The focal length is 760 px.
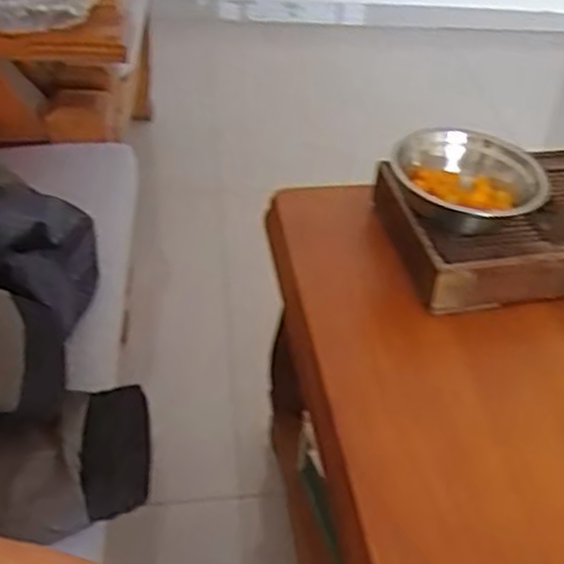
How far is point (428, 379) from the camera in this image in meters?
0.733

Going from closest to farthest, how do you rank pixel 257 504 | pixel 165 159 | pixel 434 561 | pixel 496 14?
pixel 434 561
pixel 257 504
pixel 165 159
pixel 496 14

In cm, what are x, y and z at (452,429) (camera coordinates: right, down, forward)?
(15.8, 13.6, 69.8)

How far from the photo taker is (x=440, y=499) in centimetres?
64.8

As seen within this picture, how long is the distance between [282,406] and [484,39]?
195.8 centimetres

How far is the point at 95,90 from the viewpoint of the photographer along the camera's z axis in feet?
3.638

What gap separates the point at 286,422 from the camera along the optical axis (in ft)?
3.767

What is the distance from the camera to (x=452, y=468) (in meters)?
0.670

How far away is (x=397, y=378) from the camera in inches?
28.75

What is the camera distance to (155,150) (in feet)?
6.028

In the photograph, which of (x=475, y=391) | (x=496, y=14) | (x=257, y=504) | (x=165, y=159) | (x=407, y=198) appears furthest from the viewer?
(x=496, y=14)

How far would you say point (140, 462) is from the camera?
66.6cm

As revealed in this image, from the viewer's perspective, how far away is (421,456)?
26.61 inches

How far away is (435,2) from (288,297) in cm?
195.8

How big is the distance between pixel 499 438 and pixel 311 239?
0.318m

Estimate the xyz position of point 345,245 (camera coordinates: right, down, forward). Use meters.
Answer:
(0.075, -0.043, 0.885)

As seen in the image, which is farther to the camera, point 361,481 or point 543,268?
point 543,268

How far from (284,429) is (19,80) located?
624 millimetres

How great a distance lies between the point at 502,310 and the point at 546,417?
13.7 centimetres

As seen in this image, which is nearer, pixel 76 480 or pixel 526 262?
pixel 76 480

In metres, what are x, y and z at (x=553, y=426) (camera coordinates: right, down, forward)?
(0.255, 0.136, 0.701)

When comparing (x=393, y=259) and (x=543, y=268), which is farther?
(x=393, y=259)

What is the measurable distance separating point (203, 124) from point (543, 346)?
1.378 meters
